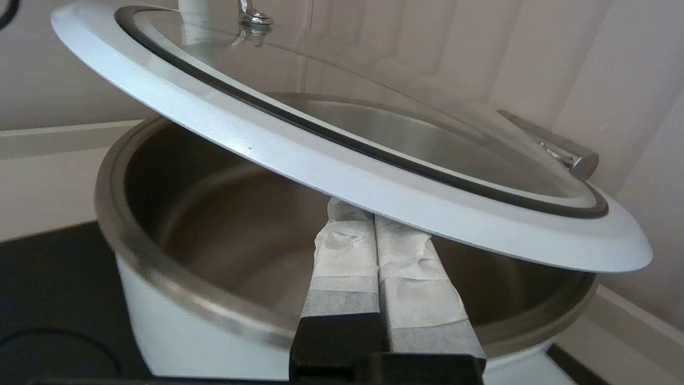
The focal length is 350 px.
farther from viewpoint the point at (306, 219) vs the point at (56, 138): point at (56, 138)
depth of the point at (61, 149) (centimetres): 43.2
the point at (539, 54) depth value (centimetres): 35.6
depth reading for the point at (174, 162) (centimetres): 26.8
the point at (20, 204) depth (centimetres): 33.7
